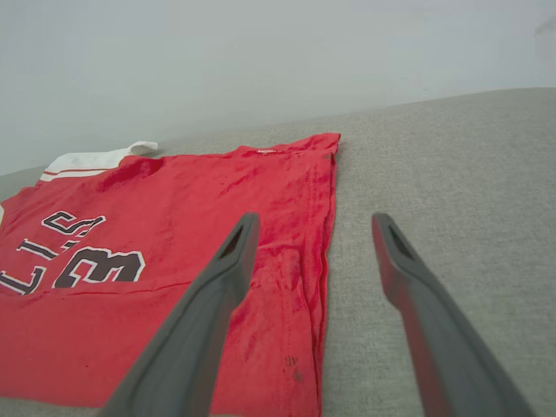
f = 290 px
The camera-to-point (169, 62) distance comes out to 53.0 centimetres.
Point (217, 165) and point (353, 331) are 22.4 centimetres apart.
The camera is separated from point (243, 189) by 27.3 centimetres.
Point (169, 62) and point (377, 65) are 37.1 centimetres apart.
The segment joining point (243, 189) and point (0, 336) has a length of 20.8 centimetres.
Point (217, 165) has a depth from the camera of 31.6 centimetres.
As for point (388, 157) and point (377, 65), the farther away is point (377, 65).
